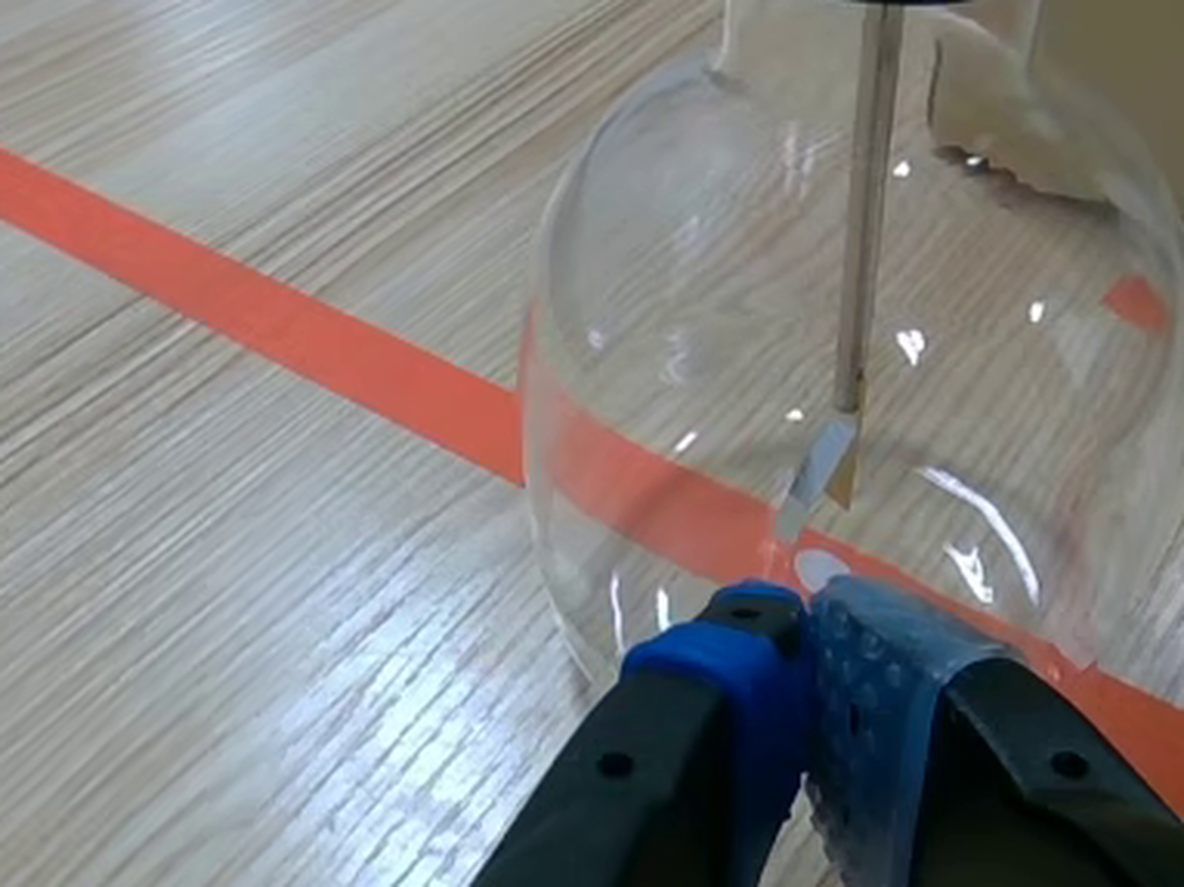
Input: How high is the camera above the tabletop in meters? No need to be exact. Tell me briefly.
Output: The lens's height over the tabletop is 0.17 meters.
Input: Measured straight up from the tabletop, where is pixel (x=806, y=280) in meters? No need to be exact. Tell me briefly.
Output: Pixel (x=806, y=280) is 0.08 meters above the tabletop.
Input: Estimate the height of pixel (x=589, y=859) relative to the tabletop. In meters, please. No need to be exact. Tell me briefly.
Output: Relative to the tabletop, the height of pixel (x=589, y=859) is 0.08 meters.
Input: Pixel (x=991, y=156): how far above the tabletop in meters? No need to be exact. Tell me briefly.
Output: Pixel (x=991, y=156) is 0.09 meters above the tabletop.
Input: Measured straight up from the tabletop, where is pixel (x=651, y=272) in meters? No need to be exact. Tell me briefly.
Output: Pixel (x=651, y=272) is 0.08 meters above the tabletop.
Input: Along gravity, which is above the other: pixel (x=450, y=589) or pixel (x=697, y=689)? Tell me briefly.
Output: The one that's higher is pixel (x=697, y=689).
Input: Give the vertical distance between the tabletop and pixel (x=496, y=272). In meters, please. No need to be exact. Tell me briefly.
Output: Relative to the tabletop, the height of pixel (x=496, y=272) is 0.00 meters.
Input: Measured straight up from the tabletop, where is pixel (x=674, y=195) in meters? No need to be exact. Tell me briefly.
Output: Pixel (x=674, y=195) is 0.09 meters above the tabletop.
